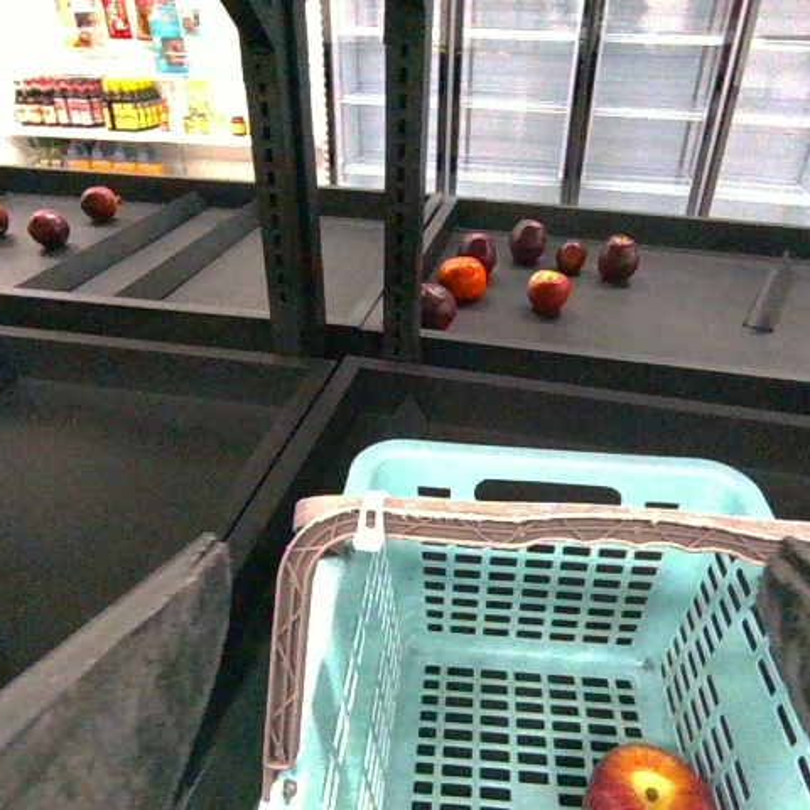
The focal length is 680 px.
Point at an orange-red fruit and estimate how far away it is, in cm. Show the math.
Position in the image: (463, 277)
Edge pixels: (437, 280), (486, 280)
Apparent size = 486 − 437 = 49 px
Real size ≈ 9.2 cm
Depth = focal length × real size ÷ apparent size = 680 × 9.2 ÷ 49 = 127.7 cm
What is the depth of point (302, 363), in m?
0.886
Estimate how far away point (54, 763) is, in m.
0.067
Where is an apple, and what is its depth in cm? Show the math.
Position in the image: (637, 777)
Edge pixels: (591, 777), (697, 777)
Apparent size = 697 − 591 = 106 px
Real size ≈ 6.6 cm
Depth = focal length × real size ÷ apparent size = 680 × 6.6 ÷ 106 = 42.3 cm
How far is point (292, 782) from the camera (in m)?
0.295
